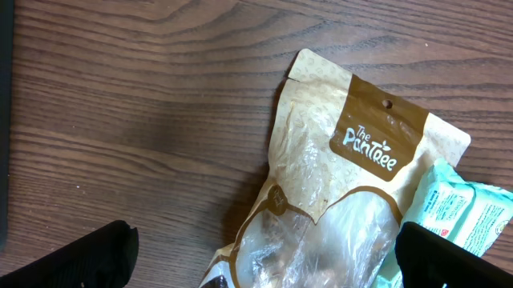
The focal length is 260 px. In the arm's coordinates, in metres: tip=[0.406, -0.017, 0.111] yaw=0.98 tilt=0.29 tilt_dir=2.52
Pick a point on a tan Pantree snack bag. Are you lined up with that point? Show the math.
Tan Pantree snack bag: pixel (358, 142)
Going straight down, the gripper lands at: (255, 162)
Gap right in the picture ≈ 0.072 m
Gap up in the picture ≈ 0.022 m
Picture right, in the arm's axes = (cos(yaw), sin(yaw)) = (cos(0.98), sin(0.98)) = (0.557, 0.830)
Picture up, in the arm's axes = (-sin(yaw), cos(yaw)) = (-0.830, 0.557)
Move = gap right × picture right + gap up × picture up = 0.072 × (0.557, 0.830) + 0.022 × (-0.830, 0.557) = (0.022, 0.072) m
Target = tip + move = (0.406, -0.017) + (0.022, 0.072) = (0.428, 0.055) m
Distance to move = √(0.022² + 0.072²) = 0.075 m
Lined up (within 0.02 m)? 0.075 ≥ 0.02, so no
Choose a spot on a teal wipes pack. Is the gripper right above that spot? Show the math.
Teal wipes pack: pixel (462, 209)
Going straight down, the gripper lands at: (255, 162)
Gap right in the picture ≈ 0.145 m
Gap up in the picture ≈ -0.023 m
Picture right, in the arm's axes = (cos(yaw), sin(yaw)) = (cos(0.98), sin(0.98)) = (0.557, 0.830)
Picture up, in the arm's axes = (-sin(yaw), cos(yaw)) = (-0.830, 0.557)
Move = gap right × picture right + gap up × picture up = 0.145 × (0.557, 0.830) + (-0.023) × (-0.830, 0.557) = (0.100, 0.108) m
Target = tip + move = (0.406, -0.017) + (0.100, 0.108) = (0.506, 0.091) m
Distance to move = √(0.100² + 0.108²) = 0.147 m
Lined up (within 0.02 m)? 0.147 ≥ 0.02, so no
